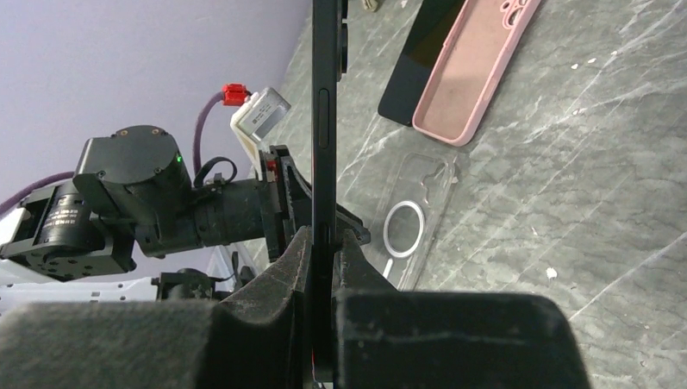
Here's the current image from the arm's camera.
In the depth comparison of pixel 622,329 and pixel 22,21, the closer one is pixel 622,329.
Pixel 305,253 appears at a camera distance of 112 millimetres.
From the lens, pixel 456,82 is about 345 millimetres away.
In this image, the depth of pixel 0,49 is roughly 555 millimetres.
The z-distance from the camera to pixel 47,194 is 315 millimetres.
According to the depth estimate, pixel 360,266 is 101 millimetres from the camera.
